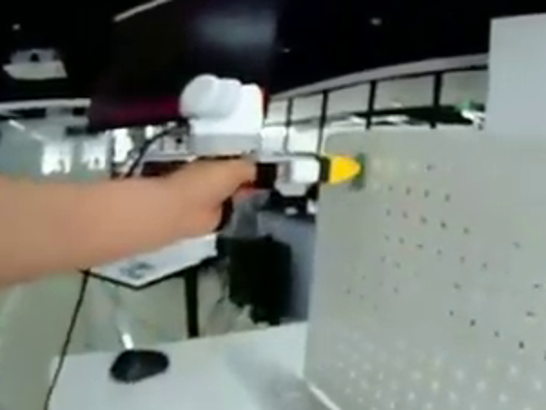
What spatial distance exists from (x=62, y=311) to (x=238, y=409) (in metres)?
2.571

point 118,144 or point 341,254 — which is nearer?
point 341,254

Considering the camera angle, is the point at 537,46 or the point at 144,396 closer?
the point at 144,396

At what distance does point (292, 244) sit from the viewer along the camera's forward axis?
277.7 centimetres

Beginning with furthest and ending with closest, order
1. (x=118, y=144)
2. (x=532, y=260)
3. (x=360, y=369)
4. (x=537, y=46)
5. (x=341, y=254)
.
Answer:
(x=118, y=144)
(x=537, y=46)
(x=341, y=254)
(x=360, y=369)
(x=532, y=260)

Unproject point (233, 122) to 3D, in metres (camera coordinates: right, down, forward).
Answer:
(-0.036, -0.073, 0.335)

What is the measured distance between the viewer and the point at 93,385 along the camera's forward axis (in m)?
0.494

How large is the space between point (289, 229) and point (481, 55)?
2.547 meters

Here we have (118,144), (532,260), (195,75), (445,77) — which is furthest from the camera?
(118,144)

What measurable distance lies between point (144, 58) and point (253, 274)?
85.90 inches

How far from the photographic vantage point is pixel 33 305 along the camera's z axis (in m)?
2.520

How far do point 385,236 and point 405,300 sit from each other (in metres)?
0.072

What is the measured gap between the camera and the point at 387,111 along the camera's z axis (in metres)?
4.519

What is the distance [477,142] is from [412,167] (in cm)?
8.1

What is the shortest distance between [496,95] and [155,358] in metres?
2.848

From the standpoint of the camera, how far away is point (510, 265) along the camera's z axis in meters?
0.258

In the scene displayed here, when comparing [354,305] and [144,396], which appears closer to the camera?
[354,305]

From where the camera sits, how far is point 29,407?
1599mm

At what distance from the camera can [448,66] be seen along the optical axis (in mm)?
3613

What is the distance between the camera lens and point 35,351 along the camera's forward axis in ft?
7.087

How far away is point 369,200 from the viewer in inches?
16.67

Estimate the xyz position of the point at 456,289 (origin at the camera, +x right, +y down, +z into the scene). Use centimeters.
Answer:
(16.2, 7.1, 30.7)

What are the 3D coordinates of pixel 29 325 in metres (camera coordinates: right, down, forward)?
(-1.859, 0.754, 2.366)
